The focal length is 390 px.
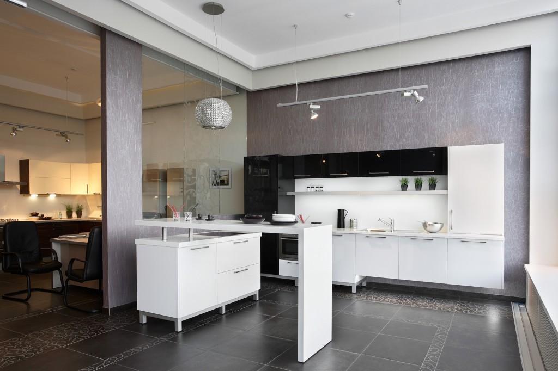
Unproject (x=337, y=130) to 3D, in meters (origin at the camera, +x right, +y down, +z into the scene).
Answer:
(0.96, -0.91, 6.40)

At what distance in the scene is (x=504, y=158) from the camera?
5.13 meters

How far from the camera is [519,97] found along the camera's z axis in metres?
5.10

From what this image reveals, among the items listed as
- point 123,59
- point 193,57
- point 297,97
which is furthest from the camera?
point 297,97

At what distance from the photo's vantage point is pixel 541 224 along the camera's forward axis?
15.9ft

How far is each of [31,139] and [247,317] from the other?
23.8 feet

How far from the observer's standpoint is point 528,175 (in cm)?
499

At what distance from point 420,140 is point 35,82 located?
755 cm

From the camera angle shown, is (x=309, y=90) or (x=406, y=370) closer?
(x=406, y=370)

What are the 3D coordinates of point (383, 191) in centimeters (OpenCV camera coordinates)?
(157, 9, 580)

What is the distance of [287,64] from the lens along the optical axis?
22.0ft

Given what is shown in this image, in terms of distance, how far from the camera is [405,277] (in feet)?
17.6

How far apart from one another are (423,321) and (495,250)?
1.46 m

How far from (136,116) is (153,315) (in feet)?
8.16

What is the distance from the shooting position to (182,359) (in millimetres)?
3234

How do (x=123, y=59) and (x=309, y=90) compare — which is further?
(x=309, y=90)

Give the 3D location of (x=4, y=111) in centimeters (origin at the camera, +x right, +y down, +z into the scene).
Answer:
(-583, -157, 820)

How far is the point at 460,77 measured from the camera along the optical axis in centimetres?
547

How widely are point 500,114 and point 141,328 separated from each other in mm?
5182

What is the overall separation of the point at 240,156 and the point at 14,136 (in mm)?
5105

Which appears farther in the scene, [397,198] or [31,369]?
[397,198]

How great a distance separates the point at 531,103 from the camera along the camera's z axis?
16.2 ft

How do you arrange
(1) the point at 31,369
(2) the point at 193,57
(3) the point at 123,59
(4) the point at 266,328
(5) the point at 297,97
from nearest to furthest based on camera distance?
(1) the point at 31,369 → (4) the point at 266,328 → (3) the point at 123,59 → (2) the point at 193,57 → (5) the point at 297,97
